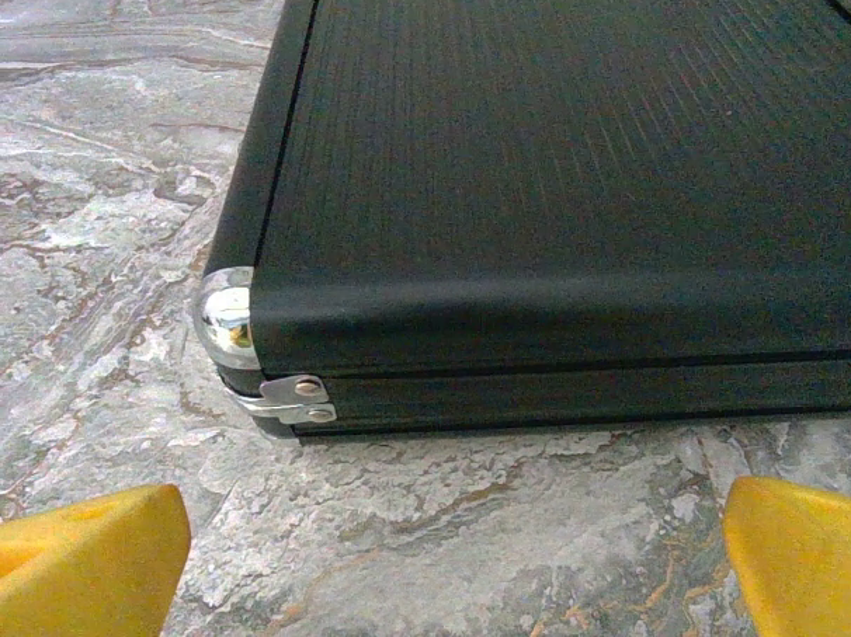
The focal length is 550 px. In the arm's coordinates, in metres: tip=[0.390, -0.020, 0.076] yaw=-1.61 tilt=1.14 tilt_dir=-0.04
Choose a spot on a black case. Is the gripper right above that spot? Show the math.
Black case: at (562, 174)
Where the gripper would land: (459, 590)
Offset right in the image ≈ 0.027 m
Offset up in the image ≈ 0.075 m
Image right, in the arm's axes = (cos(yaw), sin(yaw)) = (cos(-1.61), sin(-1.61)) = (-0.039, -0.999)
Image up, in the arm's axes = (-sin(yaw), cos(yaw)) = (0.999, -0.039)
Move = offset right × image right + offset up × image up = 0.027 × (-0.039, -0.999) + 0.075 × (0.999, -0.039) = (0.074, -0.030) m
New position = tip + move = (0.390, -0.020) + (0.074, -0.030) = (0.464, -0.050) m
Distance to move = √(0.074² + (-0.030)²) = 0.080 m
Lined up (within 0.02 m)? 0.080 ≥ 0.02, so no
